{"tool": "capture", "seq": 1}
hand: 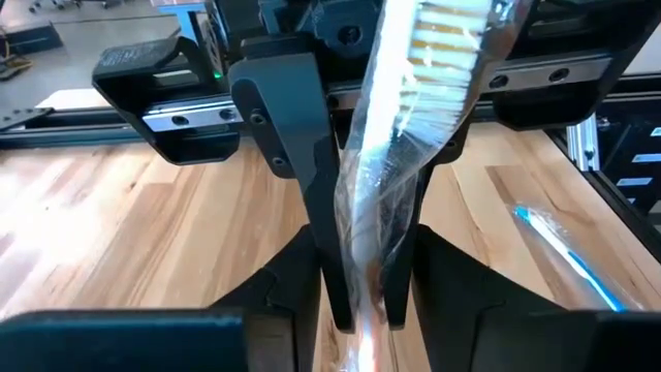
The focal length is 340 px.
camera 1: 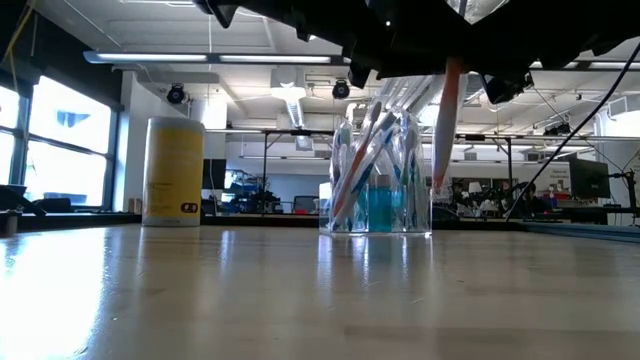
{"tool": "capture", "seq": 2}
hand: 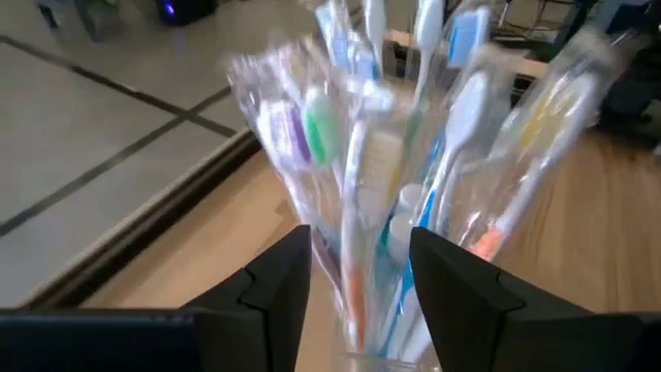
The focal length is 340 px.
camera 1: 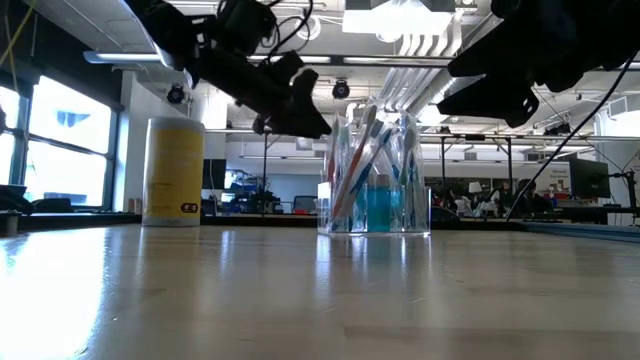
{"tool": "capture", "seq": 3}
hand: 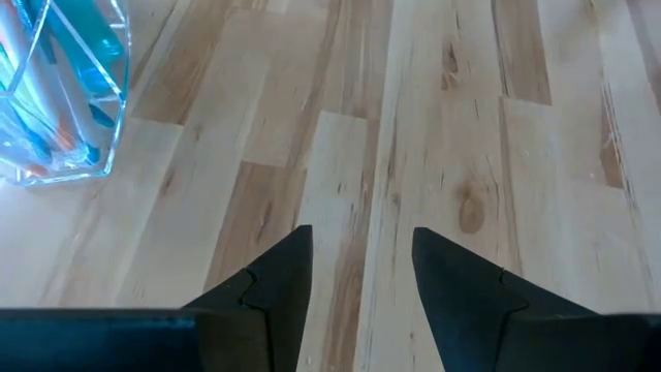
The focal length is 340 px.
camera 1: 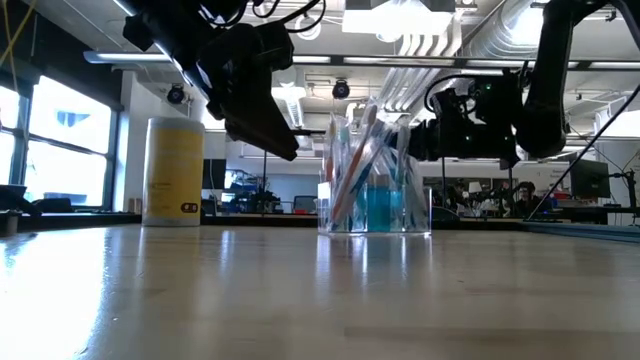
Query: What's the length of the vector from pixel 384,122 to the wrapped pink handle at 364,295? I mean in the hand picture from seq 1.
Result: 4.2 centimetres.
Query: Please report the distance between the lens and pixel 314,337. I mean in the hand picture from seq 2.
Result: 24.4 centimetres.
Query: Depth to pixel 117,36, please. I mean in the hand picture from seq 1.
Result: 348.2 centimetres.
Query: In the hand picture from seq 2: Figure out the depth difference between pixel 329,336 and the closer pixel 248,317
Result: 19.2 centimetres.
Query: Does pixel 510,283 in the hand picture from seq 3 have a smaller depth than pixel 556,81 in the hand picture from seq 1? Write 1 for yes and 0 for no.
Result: 1
